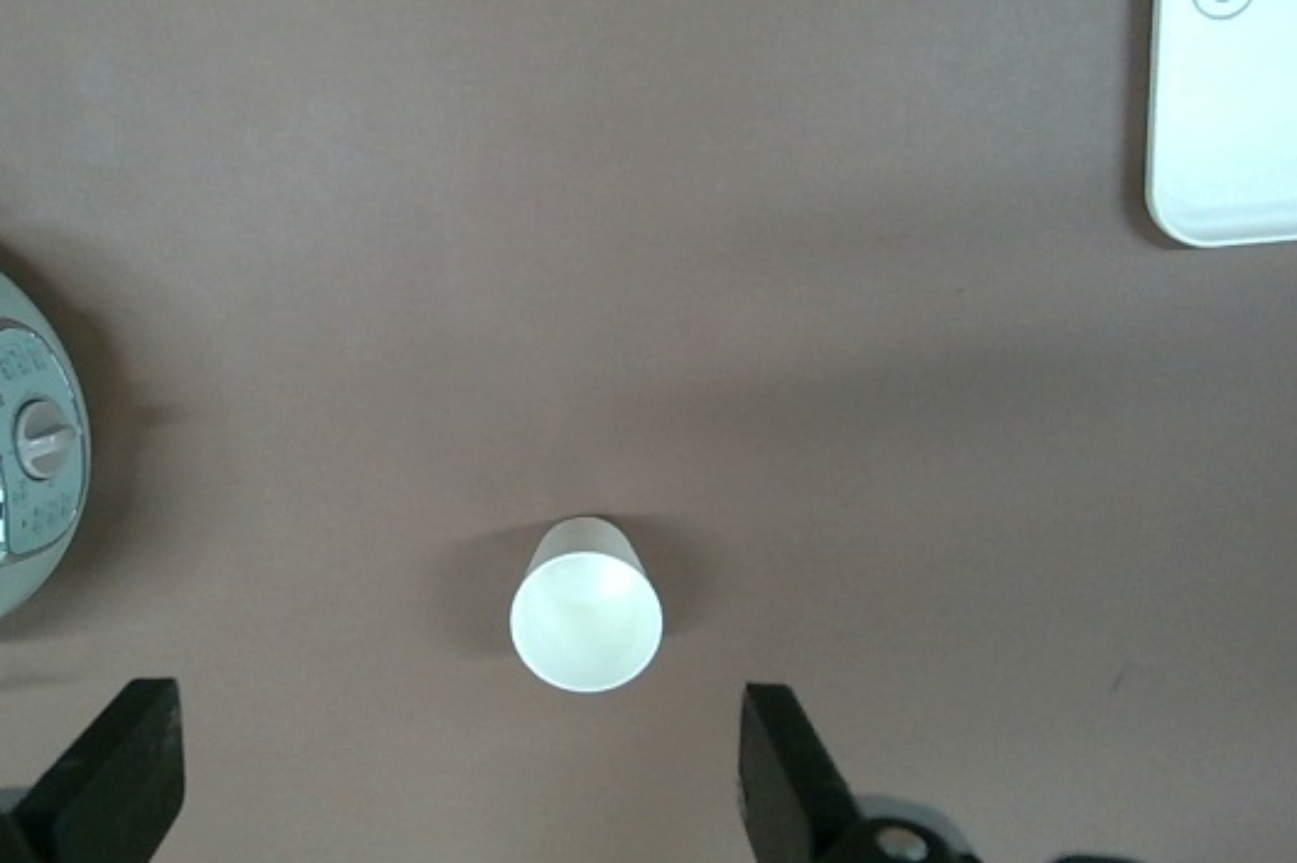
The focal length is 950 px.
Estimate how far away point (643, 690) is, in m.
0.58
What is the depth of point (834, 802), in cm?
11.6
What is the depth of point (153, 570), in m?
0.58
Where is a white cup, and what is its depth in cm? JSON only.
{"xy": [587, 604], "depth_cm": 47.8}
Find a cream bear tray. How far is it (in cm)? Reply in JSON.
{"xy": [1224, 94], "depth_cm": 49.5}
